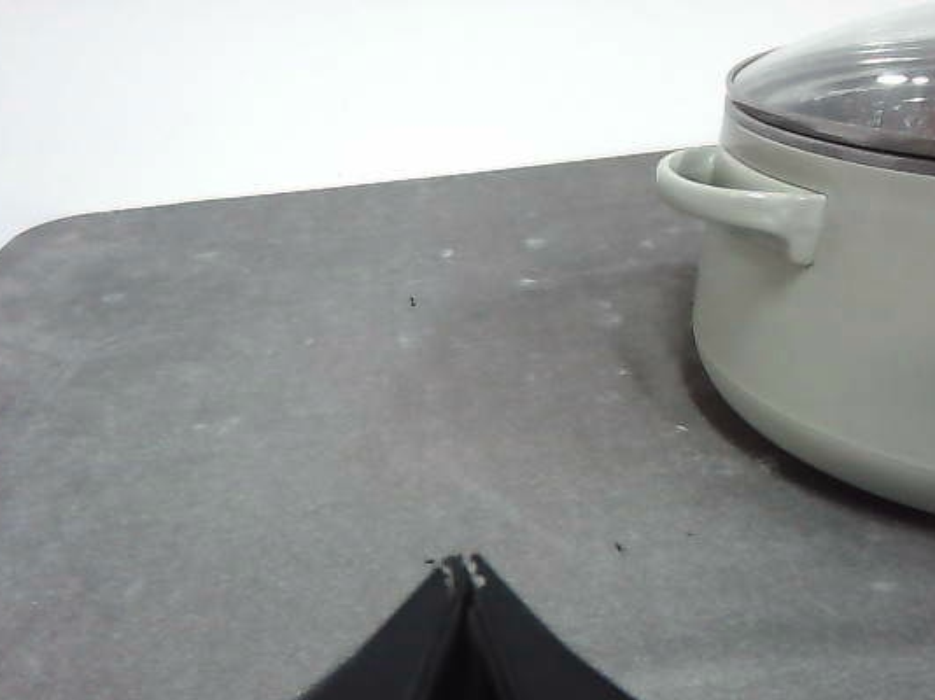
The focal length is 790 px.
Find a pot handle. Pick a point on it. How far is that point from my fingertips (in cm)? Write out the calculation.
Where the fingertips would meet: at (462, 581), depth ≈ 13.3 cm
Pot handle: at (767, 205), depth ≈ 26.6 cm
Ahead = object depth − fingertip depth = 26.6 − 13.3 = 13.3 cm
Right of the fingertips ≈ 10.2 cm
Down from the fingertips ≈ -9.9 cm
Distance = √(ahead² + right² + down²) = √(13.3² + 10.2² + (-9.9)²) = 19.5 cm
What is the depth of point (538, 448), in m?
0.365
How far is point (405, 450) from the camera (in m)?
0.373
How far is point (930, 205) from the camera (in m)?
0.237
